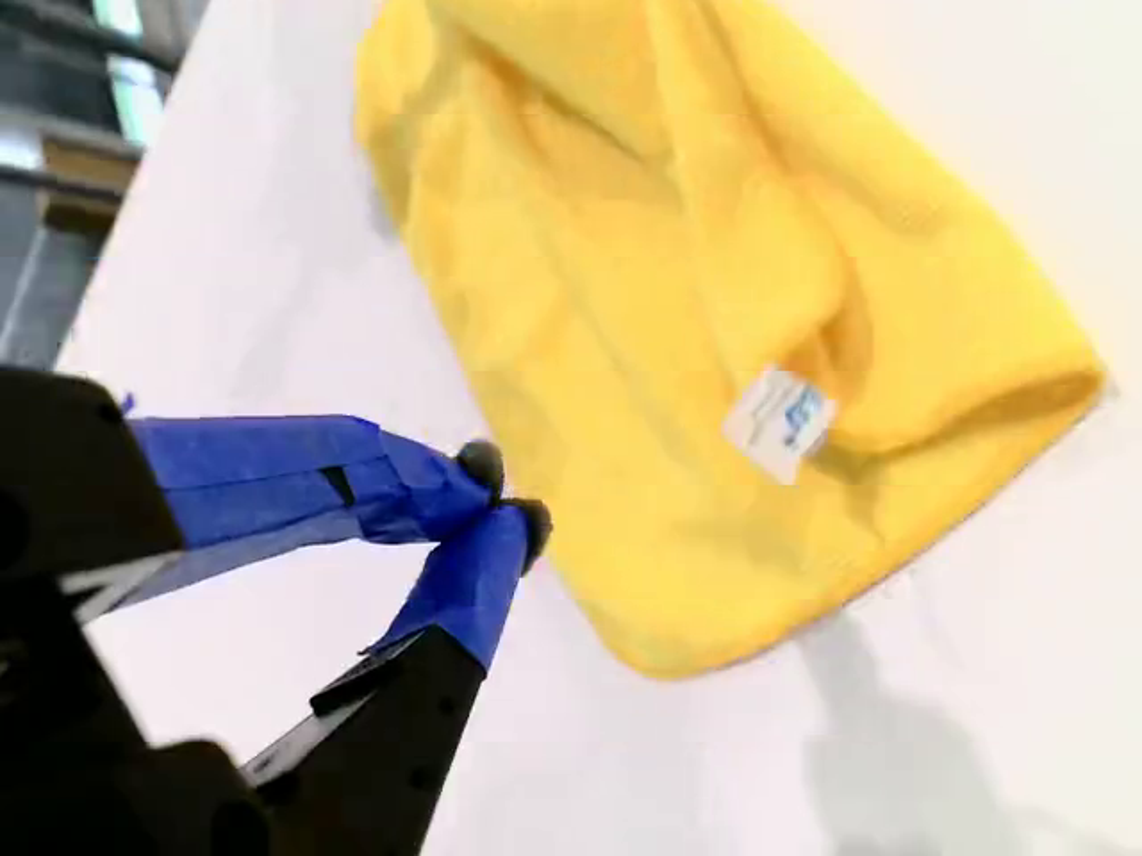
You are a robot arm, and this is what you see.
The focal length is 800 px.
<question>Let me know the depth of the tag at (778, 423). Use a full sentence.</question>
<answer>Seen from the camera, the tag at (778, 423) lies at a depth of 25.2 centimetres.</answer>
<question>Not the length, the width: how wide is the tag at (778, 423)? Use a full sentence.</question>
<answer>In reality, the tag at (778, 423) is 2.9 centimetres wide.</answer>
